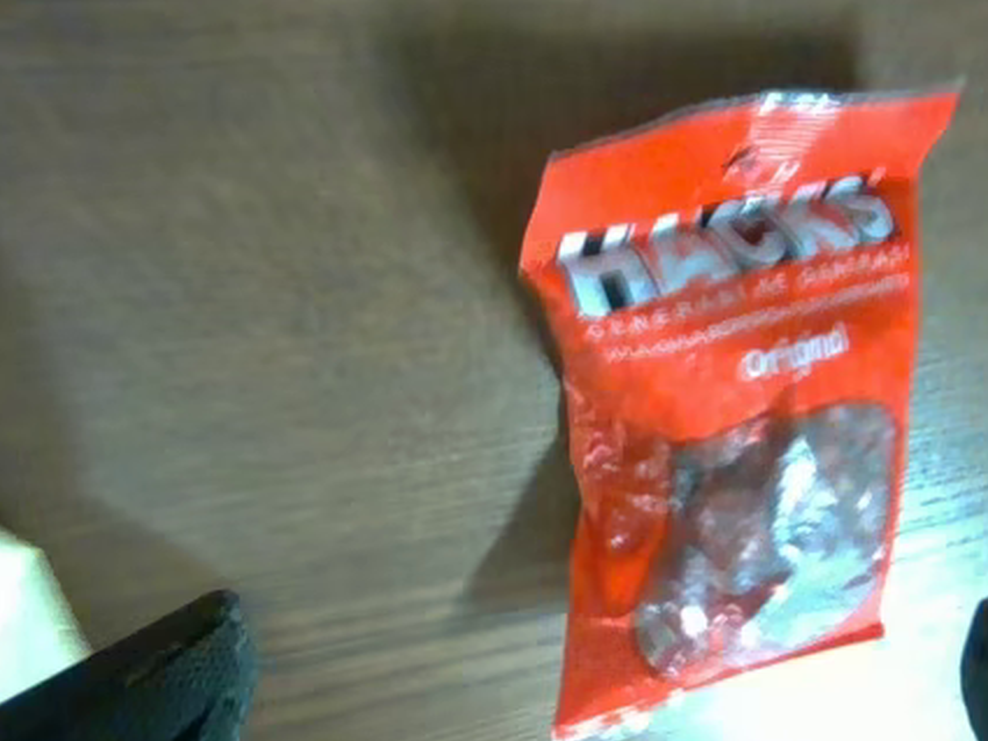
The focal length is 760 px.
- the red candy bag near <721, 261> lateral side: right
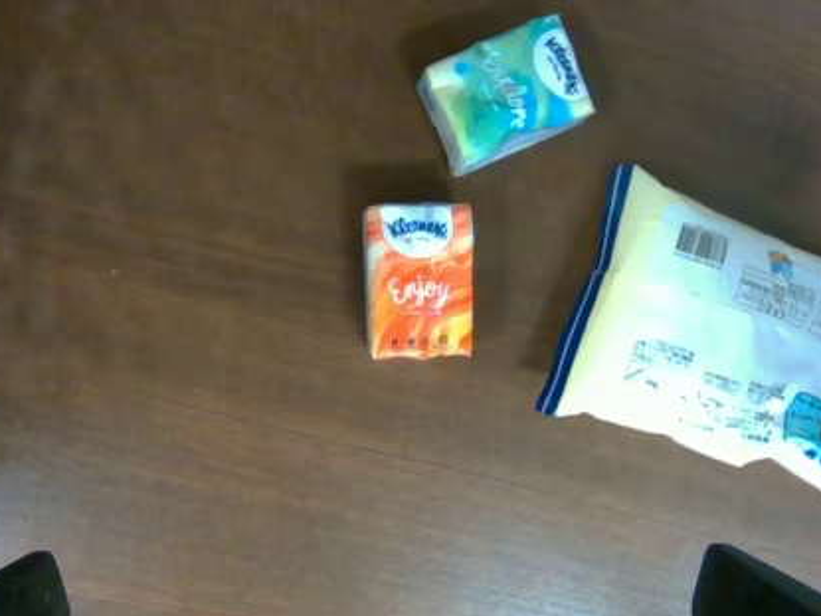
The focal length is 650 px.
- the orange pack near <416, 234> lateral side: right
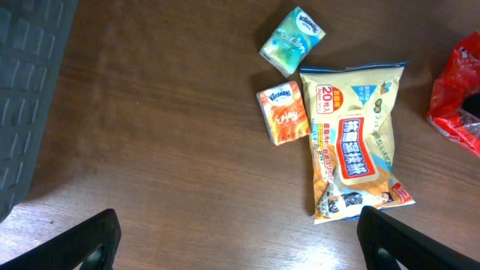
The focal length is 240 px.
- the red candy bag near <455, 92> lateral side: right
